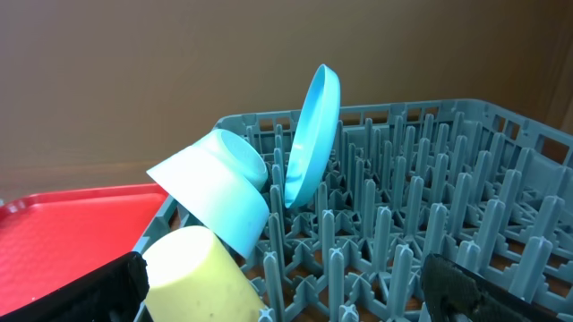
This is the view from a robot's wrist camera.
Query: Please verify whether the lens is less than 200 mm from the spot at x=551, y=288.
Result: No.
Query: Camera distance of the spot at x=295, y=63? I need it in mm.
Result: Along the camera's viewing axis, the spot at x=295, y=63 is 553 mm out.
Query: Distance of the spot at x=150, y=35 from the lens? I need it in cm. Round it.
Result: The distance between the lens and the spot at x=150, y=35 is 53 cm.
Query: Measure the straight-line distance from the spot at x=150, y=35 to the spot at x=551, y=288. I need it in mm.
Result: distance from the spot at x=150, y=35 to the spot at x=551, y=288 is roughly 670 mm
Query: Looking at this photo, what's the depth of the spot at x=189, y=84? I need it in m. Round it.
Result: The depth of the spot at x=189, y=84 is 0.57 m.
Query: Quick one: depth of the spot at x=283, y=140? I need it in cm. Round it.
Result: The spot at x=283, y=140 is at a depth of 53 cm.
